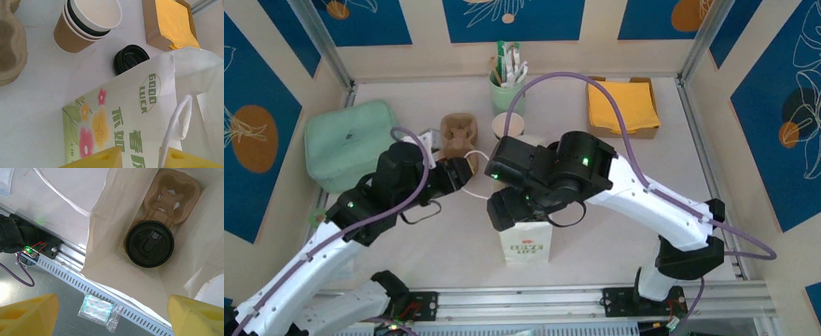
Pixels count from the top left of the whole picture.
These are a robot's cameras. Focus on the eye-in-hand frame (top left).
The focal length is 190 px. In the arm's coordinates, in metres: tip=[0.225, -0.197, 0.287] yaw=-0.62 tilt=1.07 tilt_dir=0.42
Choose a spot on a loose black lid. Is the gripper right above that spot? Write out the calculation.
Loose black lid: at (131, 58)
Where the gripper would land: (18, 163)
Offset right in the picture ≈ 0.184 m
Offset up in the picture ≈ 0.237 m
Picture right, in the arm's axes = (cos(yaw), sin(yaw)) = (cos(-0.62), sin(-0.62)) = (0.814, -0.581)
Picture up, in the arm's axes = (-sin(yaw), cos(yaw)) = (0.581, 0.814)
Move = offset right × picture right + offset up × picture up = 0.184 × (0.814, -0.581) + 0.237 × (0.581, 0.814) = (0.287, 0.086) m
Goal = tip + move = (0.225, -0.197) + (0.287, 0.086) = (0.512, -0.111) m
Length of the move = √(0.287² + 0.086²) = 0.300 m
Lined up (within 0.02 m)? 0.300 ≥ 0.02, so no
